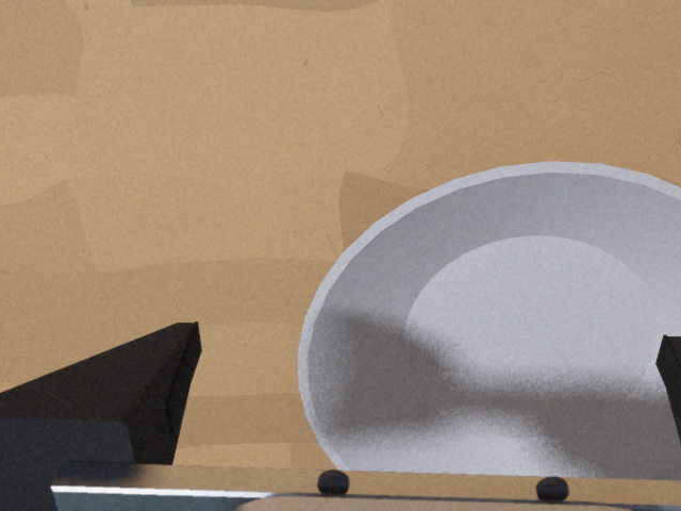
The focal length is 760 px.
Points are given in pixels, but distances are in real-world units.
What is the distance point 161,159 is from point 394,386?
0.101 m

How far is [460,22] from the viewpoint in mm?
193

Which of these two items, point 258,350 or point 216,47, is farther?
point 258,350

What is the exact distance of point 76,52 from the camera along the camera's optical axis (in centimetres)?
20.6

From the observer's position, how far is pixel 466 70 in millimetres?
199

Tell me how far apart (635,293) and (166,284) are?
5.65 inches

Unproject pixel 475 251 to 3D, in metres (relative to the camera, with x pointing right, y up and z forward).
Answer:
(0.039, 0.001, 0.222)

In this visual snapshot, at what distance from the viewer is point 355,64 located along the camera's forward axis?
0.660 ft

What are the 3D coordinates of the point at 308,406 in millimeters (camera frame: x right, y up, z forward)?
(-10, -46, 233)

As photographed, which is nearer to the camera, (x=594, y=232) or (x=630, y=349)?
(x=594, y=232)

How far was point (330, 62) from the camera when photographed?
0.661 feet

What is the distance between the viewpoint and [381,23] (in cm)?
19.5

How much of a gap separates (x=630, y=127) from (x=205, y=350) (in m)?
0.148

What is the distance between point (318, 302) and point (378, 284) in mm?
19

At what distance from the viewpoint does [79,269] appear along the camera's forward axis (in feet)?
0.793

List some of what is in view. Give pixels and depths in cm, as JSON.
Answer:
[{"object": "plate", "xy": [529, 325], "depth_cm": 23.3}]

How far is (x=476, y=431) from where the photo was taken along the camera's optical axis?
256 millimetres
